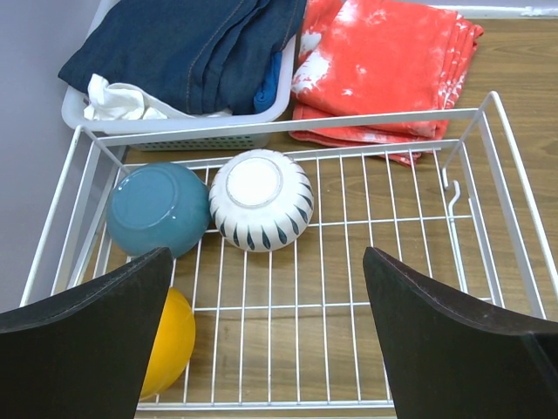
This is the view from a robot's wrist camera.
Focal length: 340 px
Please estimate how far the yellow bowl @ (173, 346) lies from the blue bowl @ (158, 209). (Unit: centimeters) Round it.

13 centimeters

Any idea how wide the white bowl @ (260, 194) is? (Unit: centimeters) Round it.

10 centimeters

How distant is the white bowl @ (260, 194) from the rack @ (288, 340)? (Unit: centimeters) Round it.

16 centimeters

